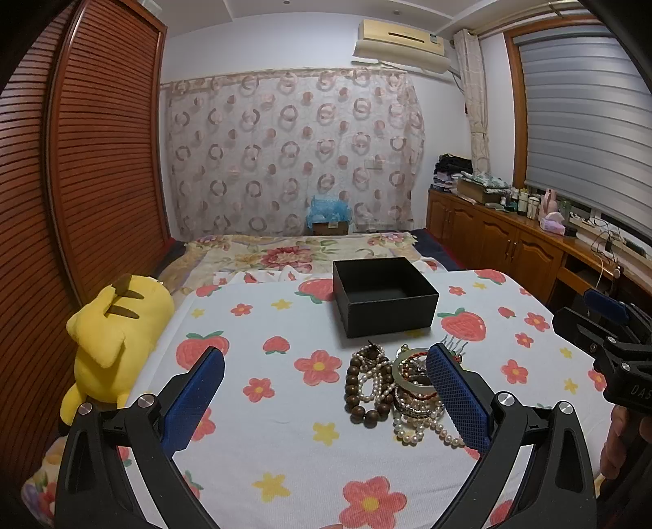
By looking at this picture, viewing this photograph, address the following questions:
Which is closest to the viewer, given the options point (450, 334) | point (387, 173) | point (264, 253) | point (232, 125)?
point (450, 334)

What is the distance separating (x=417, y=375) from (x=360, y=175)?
2117 millimetres

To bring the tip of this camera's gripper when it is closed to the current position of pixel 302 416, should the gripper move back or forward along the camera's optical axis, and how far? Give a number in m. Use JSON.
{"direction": "forward", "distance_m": 0.094}

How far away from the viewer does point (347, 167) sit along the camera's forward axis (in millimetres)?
2054

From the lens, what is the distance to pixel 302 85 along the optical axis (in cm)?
165.9

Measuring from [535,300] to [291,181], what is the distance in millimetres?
2016

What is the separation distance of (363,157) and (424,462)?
2228 millimetres

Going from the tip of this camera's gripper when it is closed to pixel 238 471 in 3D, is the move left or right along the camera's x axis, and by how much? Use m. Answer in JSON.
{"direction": "left", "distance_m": 0.077}

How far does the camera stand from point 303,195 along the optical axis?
2122mm

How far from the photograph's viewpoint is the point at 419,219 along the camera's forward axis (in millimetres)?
2335

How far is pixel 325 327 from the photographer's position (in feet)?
1.158

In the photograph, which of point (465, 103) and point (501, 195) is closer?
point (501, 195)

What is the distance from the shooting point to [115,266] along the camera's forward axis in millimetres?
712

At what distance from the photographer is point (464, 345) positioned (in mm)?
301

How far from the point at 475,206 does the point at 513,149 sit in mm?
697

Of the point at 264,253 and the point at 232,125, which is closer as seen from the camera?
the point at 264,253

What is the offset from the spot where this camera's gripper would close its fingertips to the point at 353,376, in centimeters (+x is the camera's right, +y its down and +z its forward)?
(3.1, 7.4, 12.7)

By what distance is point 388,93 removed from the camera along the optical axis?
1.741 meters

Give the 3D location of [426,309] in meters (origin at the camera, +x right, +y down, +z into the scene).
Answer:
(0.138, 0.044, 0.323)

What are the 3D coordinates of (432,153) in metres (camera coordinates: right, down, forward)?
(1.020, -1.187, 2.040)

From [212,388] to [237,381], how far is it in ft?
0.633

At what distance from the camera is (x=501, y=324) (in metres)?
0.333

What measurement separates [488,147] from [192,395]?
2543 millimetres

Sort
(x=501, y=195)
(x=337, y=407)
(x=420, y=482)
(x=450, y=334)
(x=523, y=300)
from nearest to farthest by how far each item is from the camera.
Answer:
(x=420, y=482)
(x=337, y=407)
(x=450, y=334)
(x=523, y=300)
(x=501, y=195)

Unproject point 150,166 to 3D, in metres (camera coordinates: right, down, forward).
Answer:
(-0.870, -0.550, 0.929)

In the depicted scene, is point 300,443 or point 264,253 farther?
point 264,253

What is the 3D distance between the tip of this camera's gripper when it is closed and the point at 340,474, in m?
0.141
